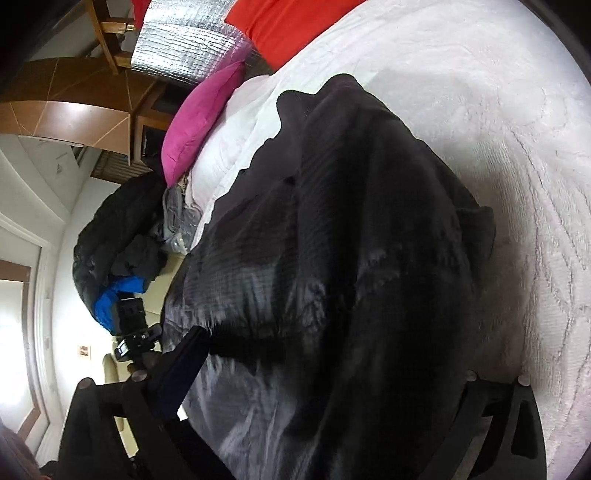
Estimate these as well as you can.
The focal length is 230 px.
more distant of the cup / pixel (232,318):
Cup not found.
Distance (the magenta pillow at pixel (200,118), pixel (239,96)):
12 centimeters.
